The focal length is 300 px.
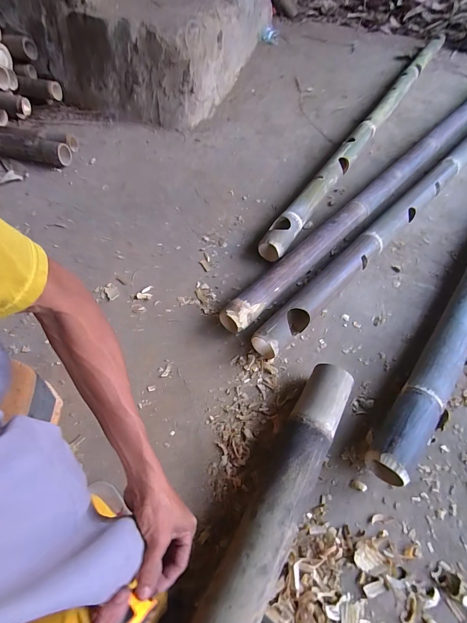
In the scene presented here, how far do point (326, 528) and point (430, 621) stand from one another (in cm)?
15.8

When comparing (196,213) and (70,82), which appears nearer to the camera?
(196,213)

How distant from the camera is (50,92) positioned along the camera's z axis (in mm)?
1007

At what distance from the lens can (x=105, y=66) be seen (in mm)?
1011

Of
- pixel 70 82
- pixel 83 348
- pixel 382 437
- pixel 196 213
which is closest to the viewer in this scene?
pixel 83 348

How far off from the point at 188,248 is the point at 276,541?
60.2 cm

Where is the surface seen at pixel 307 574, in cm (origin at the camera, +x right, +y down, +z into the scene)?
(10.4, 37.2, 40.6)

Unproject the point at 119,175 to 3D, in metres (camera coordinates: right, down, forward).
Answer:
(-0.336, -0.395, 0.918)

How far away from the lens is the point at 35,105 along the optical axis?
1.05m

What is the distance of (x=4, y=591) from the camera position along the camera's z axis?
0.13 meters

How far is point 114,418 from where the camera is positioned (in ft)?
1.05

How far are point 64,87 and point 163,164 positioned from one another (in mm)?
501

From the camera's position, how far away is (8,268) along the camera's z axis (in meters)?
0.21

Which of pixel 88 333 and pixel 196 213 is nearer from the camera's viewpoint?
pixel 88 333

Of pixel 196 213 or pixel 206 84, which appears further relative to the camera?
pixel 206 84

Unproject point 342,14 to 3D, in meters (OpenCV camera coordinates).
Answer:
(0.442, -1.203, 1.345)

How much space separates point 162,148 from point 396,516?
43.08 inches

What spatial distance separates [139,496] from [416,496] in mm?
426

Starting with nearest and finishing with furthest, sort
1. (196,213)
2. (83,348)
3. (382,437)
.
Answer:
(83,348)
(382,437)
(196,213)

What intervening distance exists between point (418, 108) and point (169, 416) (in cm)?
128.1

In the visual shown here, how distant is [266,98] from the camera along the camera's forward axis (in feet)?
3.75

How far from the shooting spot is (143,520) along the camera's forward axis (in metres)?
0.30

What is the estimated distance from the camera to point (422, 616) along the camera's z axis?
15.10 inches
